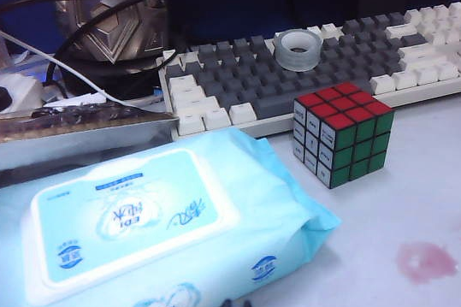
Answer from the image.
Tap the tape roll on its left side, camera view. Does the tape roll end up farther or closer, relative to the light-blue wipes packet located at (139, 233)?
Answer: farther
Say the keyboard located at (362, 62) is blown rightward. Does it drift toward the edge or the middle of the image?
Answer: the edge
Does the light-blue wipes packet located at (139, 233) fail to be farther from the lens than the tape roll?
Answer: yes
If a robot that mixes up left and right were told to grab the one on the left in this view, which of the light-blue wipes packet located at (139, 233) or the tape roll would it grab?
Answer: the tape roll
